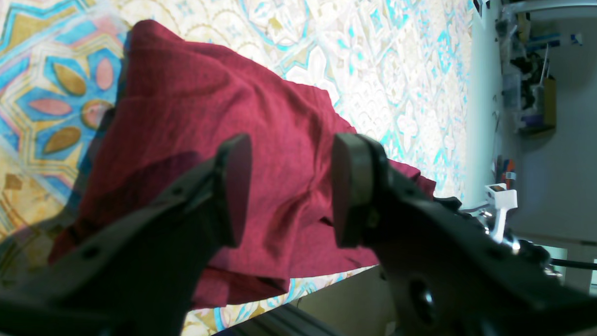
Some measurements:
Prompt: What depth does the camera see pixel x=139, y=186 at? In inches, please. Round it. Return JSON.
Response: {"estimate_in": 5}

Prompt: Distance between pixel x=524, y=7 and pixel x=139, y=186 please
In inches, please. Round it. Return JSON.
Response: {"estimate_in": 73}

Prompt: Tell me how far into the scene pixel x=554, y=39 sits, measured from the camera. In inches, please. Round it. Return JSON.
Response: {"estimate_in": 67}

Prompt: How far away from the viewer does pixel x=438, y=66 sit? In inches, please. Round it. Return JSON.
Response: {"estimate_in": 23}

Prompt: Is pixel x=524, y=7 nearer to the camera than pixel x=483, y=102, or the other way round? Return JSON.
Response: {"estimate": "pixel x=483, y=102"}

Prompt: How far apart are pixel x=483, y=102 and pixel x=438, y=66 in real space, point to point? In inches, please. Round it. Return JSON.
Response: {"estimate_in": 18}

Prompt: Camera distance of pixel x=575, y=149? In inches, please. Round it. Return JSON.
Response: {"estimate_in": 66}

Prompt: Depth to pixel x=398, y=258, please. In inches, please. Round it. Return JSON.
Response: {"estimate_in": 3}

